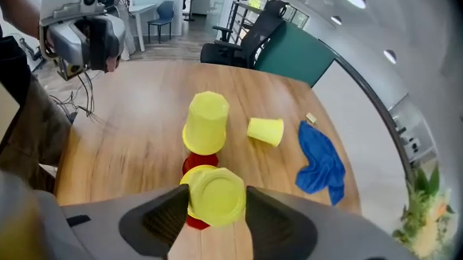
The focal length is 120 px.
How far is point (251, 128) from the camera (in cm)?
28.4
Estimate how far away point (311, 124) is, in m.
0.400
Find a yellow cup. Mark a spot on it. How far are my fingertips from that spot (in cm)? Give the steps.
Where the fingertips would meet: at (210, 185), depth ≈ 10.7 cm
Yellow cup: at (203, 135), depth ≈ 15.3 cm
Ahead = object depth - fingertip depth = 15.3 - 10.7 = 4.6 cm
Right of the fingertips ≈ -1.1 cm
Down from the fingertips ≈ -4.5 cm
Total distance = sqrt(ahead^2 + right^2 + down^2) = sqrt(4.6^2 + (-1.1)^2 + (-4.5)^2) = 6.5 cm
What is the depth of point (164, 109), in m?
0.307
